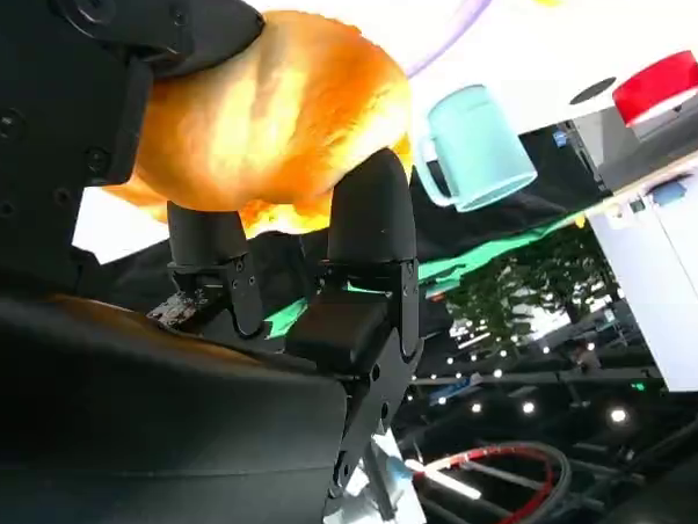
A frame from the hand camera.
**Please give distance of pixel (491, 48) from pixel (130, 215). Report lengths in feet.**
roughly 1.1ft

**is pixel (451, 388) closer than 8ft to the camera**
no

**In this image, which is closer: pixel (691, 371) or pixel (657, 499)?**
pixel (691, 371)

